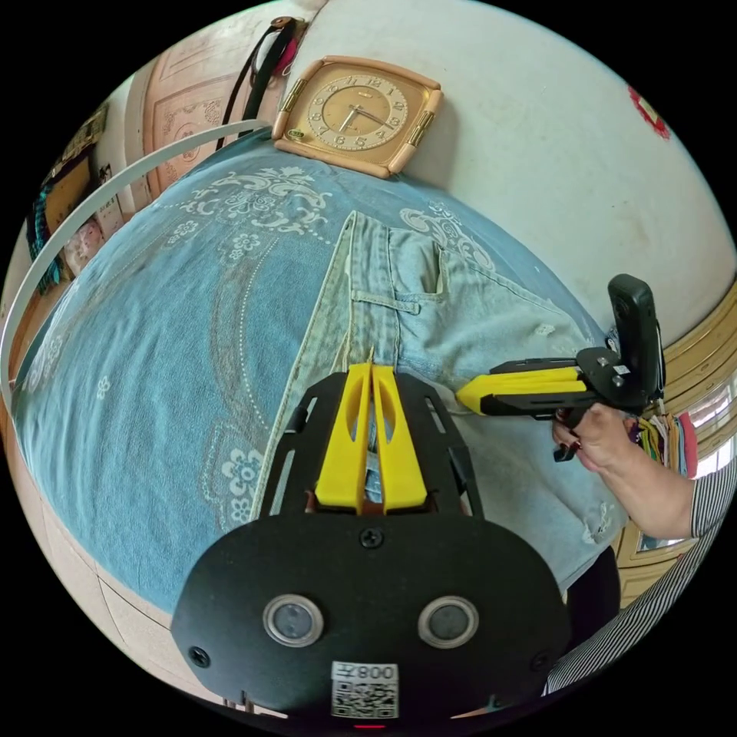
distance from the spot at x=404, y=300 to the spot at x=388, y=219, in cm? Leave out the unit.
29.7
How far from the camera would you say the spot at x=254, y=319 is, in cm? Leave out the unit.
23.0
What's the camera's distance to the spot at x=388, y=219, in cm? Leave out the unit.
43.2
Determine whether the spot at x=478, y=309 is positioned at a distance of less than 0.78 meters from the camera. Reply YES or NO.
YES
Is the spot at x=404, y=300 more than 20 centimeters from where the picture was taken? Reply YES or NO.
YES
